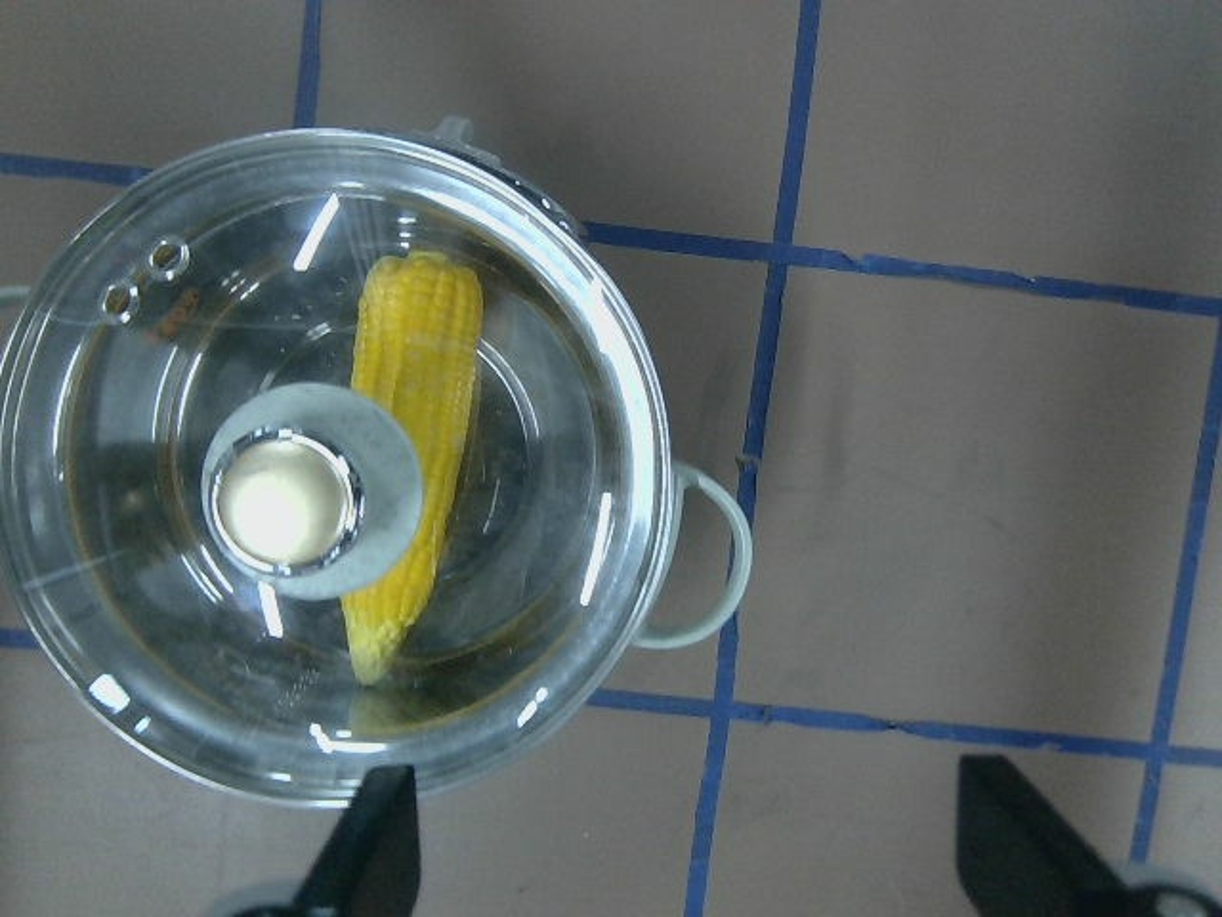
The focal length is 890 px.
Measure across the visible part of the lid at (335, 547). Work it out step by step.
Real size ≈ 23.9 cm
Edge pixels: (335, 130), (335, 801)
Size in the image = 801 - 130 = 671 px
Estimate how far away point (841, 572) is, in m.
0.460
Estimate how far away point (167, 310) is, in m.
0.345
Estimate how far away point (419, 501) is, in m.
0.289
